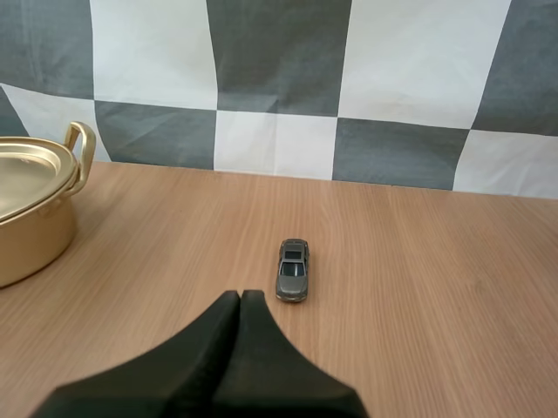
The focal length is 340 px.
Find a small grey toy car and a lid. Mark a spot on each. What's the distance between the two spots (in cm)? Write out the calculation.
Small grey toy car: at (291, 289), depth ≈ 26.7 cm
Lid: at (36, 165), depth ≈ 31.4 cm
Gap in the image plane ≈ 26.0 cm
Depth gap = 31.4 − 26.7 = 4.7 cm
Straight-line distance = √(gap in the image plane² + depth gap²) = √(26.0² + 4.7²) = 26.4 cm
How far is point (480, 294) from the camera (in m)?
0.289
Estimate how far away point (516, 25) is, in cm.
33.8
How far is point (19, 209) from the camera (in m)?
0.247
